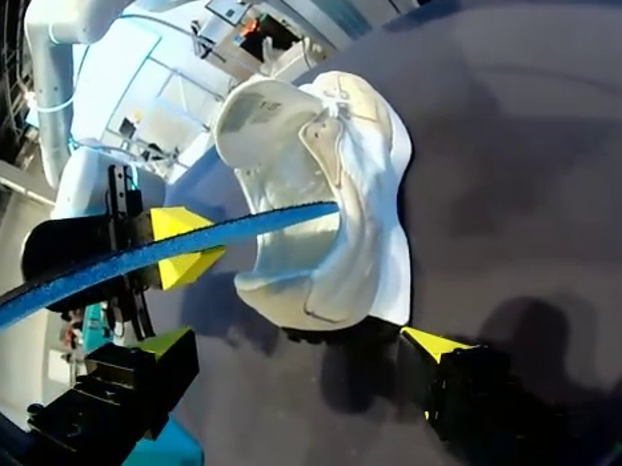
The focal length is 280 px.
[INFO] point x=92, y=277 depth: 6.9 cm
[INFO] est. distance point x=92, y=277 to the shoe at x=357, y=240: 13.9 cm
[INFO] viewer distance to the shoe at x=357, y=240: 16.7 cm
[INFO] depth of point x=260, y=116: 18.4 cm
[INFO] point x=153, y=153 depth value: 325.9 cm
